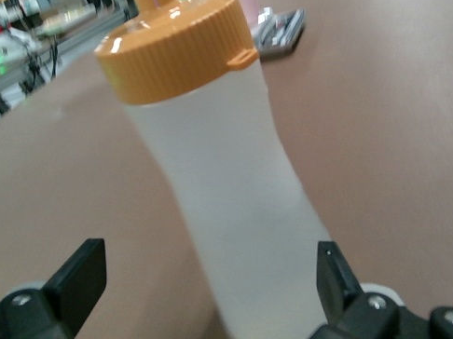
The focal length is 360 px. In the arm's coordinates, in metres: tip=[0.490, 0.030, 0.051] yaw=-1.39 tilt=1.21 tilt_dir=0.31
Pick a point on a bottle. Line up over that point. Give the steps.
Bottle: at (181, 64)
Where the gripper would land: (255, 320)
Error right in the picture ≈ 0.028 m (measured parallel to the ground, though from here the point appears left of the landing spot)
Error up in the picture ≈ -0.020 m (measured parallel to the ground, though from here the point appears above the landing spot)
Picture right, in the arm's axes = (cos(yaw), sin(yaw)) = (cos(-1.39), sin(-1.39)) = (0.180, -0.984)
Picture up, in the arm's axes = (-sin(yaw), cos(yaw)) = (0.984, 0.180)
Move = error right × picture right + error up × picture up = 0.028 × (0.180, -0.984) + (-0.020) × (0.984, 0.180) = (-0.015, -0.031) m
Goal = tip + move = (0.490, 0.030) + (-0.015, -0.031) = (0.475, -0.001) m
Length of the move = √((-0.015)² + (-0.031)²) = 0.034 m
Lined up before the move (within 0.02 m)? 0.034 ≥ 0.02, so no
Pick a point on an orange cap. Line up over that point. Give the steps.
Orange cap: at (181, 45)
Where the gripper would land: (255, 320)
Error right in the picture ≈ 0.030 m (measured parallel to the ground, though from here the point appears left of the landing spot)
Error up in the picture ≈ -0.020 m (measured parallel to the ground, though from here the point appears above the landing spot)
Picture right, in the arm's axes = (cos(yaw), sin(yaw)) = (cos(-1.39), sin(-1.39)) = (0.180, -0.984)
Picture up, in the arm's axes = (-sin(yaw), cos(yaw)) = (0.984, 0.180)
Move = error right × picture right + error up × picture up = 0.030 × (0.180, -0.984) + (-0.020) × (0.984, 0.180) = (-0.014, -0.033) m
Goal = tip + move = (0.490, 0.030) + (-0.014, -0.033) = (0.476, -0.003) m
Length of the move = √((-0.014)² + (-0.033)²) = 0.036 m
Lined up before the move (within 0.02 m)? 0.036 ≥ 0.02, so no
